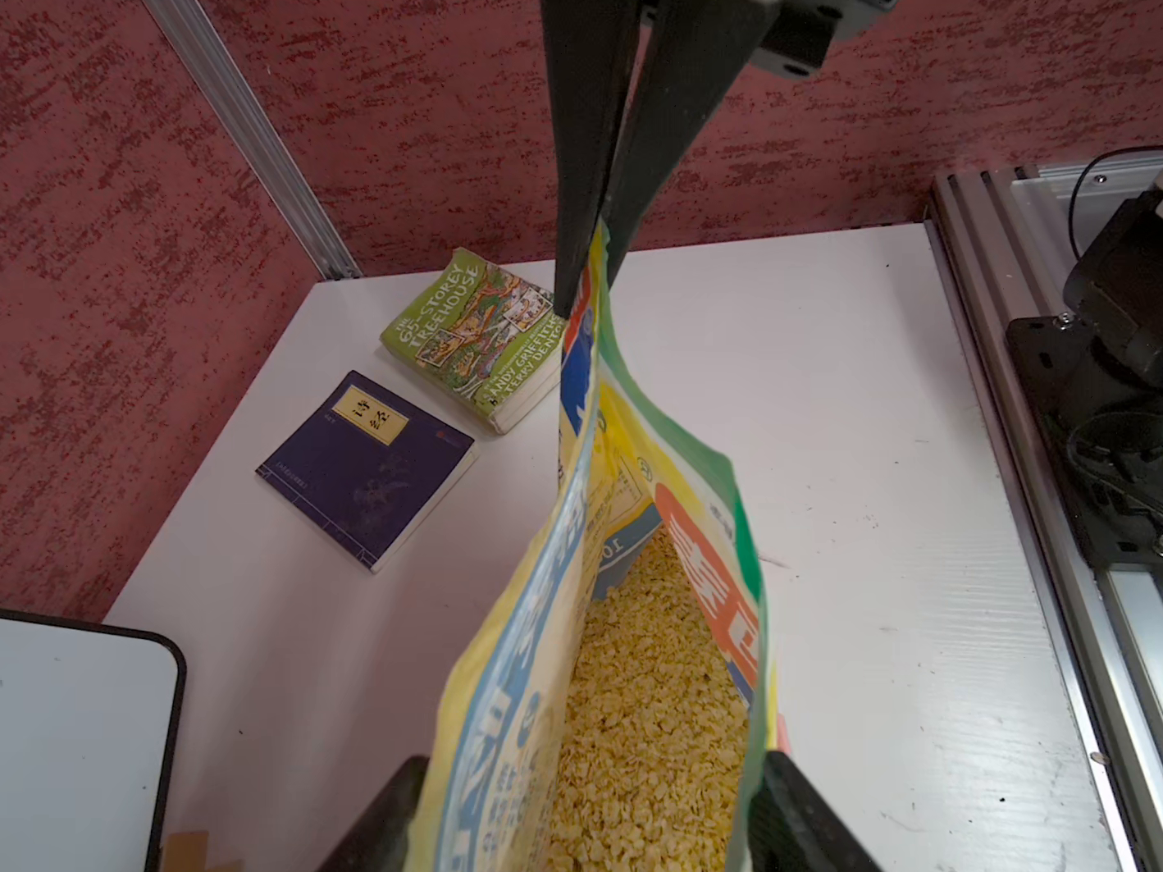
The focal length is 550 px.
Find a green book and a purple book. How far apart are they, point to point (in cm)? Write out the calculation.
Green book: at (477, 335), depth ≈ 53.6 cm
Purple book: at (373, 458), depth ≈ 49.8 cm
Offset across the image ≈ 14.1 cm
Depth offset = 53.6 - 49.8 = 3.8 cm
Distance = √(offset across the image² + depth offset²) = √(14.1² + 3.8²) = 14.6 cm
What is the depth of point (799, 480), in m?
0.410
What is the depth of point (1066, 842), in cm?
27.1
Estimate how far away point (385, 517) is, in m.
0.461
